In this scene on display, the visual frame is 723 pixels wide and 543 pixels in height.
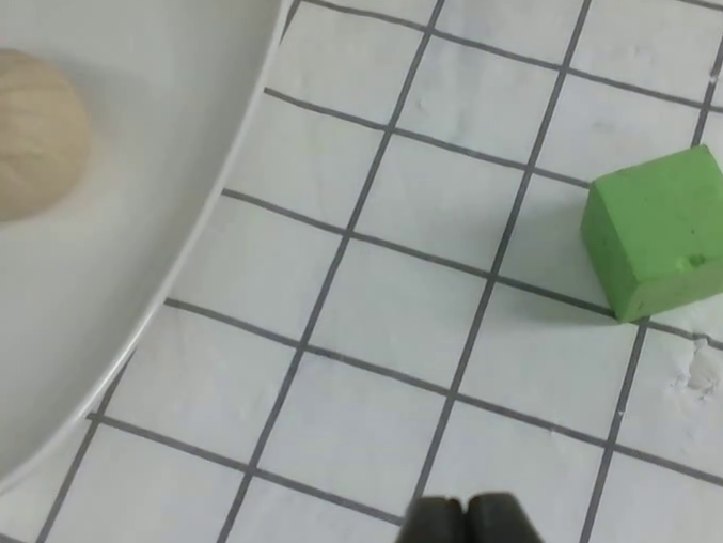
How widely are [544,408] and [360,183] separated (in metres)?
0.10

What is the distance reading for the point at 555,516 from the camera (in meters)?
0.27

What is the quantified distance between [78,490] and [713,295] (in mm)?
196

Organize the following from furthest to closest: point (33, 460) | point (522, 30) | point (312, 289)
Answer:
point (522, 30)
point (312, 289)
point (33, 460)

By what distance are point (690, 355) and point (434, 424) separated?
7.9 cm

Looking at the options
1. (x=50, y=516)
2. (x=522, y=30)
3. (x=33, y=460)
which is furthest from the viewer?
(x=522, y=30)

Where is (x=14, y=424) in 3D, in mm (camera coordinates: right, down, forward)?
(-96, 43, 276)

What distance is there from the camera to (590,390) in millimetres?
281

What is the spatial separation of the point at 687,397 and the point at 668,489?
28 mm

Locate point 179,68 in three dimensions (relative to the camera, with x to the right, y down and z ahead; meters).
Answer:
(-0.060, -0.067, 0.329)

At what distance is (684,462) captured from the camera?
10.64 inches

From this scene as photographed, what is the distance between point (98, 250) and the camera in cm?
30.0

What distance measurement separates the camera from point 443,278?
30.1 cm

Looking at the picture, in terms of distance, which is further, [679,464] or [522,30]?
[522,30]

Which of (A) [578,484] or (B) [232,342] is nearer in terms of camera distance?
(A) [578,484]

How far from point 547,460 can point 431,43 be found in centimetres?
15.0

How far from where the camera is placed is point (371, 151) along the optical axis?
0.32 m

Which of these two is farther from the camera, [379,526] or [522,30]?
[522,30]

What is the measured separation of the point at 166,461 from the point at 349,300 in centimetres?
7.2

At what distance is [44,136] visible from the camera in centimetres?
28.3

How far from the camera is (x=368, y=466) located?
0.910 ft

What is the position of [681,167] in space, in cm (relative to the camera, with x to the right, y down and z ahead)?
(9.0, -2.9, 26.9)

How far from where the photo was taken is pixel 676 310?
28.9 centimetres
